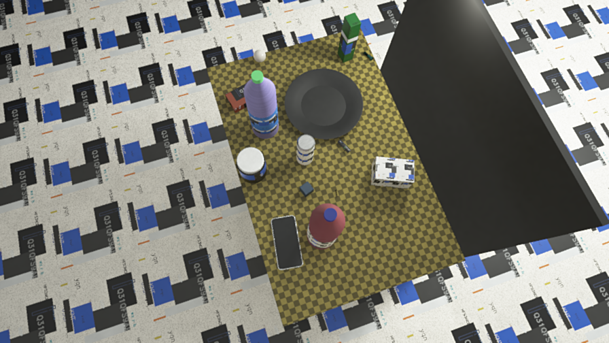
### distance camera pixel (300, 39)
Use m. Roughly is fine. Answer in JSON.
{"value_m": 2.4}

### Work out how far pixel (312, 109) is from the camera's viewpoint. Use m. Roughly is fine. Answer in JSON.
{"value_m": 1.3}

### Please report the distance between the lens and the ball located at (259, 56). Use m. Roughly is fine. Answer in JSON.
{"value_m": 1.3}

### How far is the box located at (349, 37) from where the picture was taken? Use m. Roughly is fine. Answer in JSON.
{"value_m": 1.2}

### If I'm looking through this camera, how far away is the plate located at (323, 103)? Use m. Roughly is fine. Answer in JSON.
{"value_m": 1.3}

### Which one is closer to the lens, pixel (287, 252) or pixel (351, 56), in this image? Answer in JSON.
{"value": "pixel (287, 252)"}

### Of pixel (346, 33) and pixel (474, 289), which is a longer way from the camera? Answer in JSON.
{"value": "pixel (474, 289)"}

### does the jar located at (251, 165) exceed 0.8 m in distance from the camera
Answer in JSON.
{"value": true}

